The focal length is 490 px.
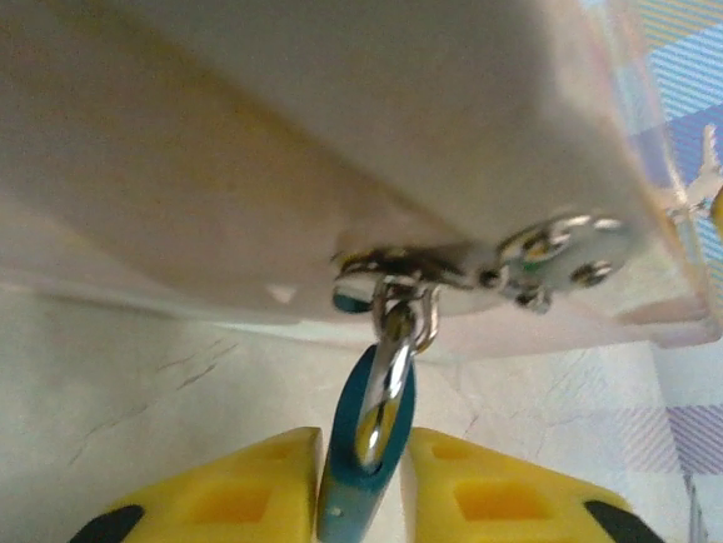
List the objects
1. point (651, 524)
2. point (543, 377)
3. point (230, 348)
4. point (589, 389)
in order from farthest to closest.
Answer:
point (651, 524), point (589, 389), point (543, 377), point (230, 348)

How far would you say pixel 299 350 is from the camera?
0.125 m

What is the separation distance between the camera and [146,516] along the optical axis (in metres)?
0.061

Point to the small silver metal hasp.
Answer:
(553, 250)

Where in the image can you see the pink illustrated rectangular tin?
(278, 126)

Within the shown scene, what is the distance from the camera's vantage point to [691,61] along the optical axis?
0.573 metres

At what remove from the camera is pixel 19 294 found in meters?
0.078

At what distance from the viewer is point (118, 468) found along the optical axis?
84 millimetres

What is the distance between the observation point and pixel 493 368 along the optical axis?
21.6 centimetres

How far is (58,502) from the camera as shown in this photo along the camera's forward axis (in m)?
0.076

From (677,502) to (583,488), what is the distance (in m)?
0.566

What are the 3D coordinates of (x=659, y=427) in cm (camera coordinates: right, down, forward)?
(31.4, 16.4, 51.6)

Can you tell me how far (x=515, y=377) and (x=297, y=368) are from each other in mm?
145

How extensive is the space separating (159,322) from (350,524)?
0.170 ft

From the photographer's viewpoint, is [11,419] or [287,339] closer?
[11,419]

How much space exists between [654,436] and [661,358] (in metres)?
0.182

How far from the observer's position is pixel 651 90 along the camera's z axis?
59.9cm

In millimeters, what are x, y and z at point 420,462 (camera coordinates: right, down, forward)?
(9, 29, 74)

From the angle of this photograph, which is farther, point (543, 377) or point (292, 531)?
point (543, 377)
